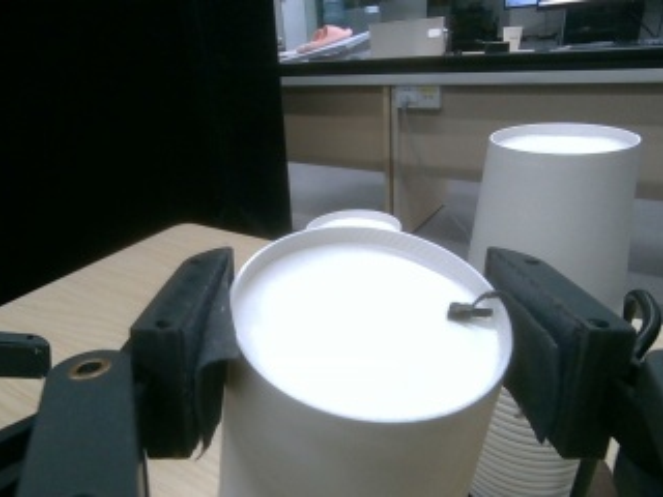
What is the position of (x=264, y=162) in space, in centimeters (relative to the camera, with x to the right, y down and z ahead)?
(-21.7, -27.6, 144.1)

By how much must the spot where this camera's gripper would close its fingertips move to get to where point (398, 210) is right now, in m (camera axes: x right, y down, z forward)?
(0.267, -0.162, 1.729)

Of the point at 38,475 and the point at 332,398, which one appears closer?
the point at 38,475

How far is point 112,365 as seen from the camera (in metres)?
0.063

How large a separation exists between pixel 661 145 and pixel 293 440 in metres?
1.599

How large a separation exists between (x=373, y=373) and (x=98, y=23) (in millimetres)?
1065

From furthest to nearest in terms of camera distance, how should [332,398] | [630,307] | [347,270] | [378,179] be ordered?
[378,179], [630,307], [347,270], [332,398]

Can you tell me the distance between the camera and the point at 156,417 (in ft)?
0.225

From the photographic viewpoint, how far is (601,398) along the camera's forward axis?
0.072 m

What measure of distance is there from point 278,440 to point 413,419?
22mm

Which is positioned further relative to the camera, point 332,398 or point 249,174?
point 249,174

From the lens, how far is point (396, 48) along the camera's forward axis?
5.150ft

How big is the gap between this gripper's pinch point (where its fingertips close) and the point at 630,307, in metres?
0.157

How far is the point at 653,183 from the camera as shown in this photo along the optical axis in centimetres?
136.6

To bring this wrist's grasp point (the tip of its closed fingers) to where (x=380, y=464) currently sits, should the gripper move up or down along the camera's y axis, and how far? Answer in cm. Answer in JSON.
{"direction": "down", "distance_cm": 2.6}

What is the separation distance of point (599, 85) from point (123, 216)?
1358mm

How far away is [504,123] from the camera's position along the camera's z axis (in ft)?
4.964

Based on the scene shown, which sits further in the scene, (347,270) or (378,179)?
(378,179)

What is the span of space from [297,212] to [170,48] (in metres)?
1.282

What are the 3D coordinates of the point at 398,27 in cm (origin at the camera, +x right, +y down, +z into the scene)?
(23.0, -75.7, 154.8)

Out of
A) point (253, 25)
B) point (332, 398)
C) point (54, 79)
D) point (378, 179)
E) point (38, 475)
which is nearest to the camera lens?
point (38, 475)

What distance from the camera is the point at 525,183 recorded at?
17.0 centimetres

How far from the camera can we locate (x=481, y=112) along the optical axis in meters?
1.531

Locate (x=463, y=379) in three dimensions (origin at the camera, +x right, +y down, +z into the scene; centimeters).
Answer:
(2.2, 2.2, 7.7)

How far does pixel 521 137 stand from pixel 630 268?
1789mm

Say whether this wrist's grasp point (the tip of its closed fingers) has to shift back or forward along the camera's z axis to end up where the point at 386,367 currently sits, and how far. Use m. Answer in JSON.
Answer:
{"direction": "back", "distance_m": 0.035}

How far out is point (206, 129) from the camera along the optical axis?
1.210 m
